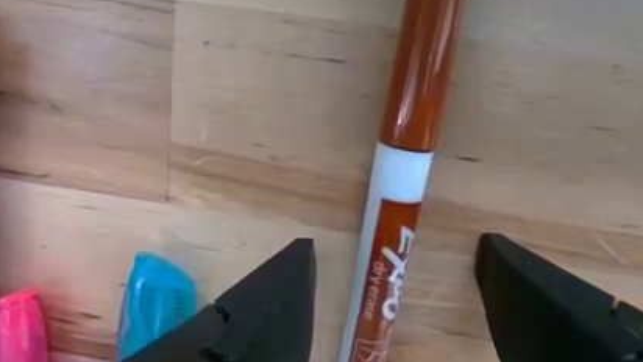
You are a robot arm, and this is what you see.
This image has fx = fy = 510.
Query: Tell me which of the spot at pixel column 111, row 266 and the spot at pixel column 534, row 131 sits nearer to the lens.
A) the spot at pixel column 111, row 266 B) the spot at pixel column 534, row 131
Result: B
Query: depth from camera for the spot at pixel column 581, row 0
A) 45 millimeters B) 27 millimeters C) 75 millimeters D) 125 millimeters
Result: C
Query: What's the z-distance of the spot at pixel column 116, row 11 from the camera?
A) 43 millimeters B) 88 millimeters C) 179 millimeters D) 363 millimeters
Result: B
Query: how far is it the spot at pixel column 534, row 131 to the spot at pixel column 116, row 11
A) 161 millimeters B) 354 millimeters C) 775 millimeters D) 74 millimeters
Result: D
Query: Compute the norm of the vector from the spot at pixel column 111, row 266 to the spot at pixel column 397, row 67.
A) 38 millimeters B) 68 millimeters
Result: B
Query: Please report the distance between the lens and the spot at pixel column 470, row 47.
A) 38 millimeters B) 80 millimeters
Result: B
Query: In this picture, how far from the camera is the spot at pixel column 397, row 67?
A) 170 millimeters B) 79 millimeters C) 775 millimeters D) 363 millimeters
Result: B
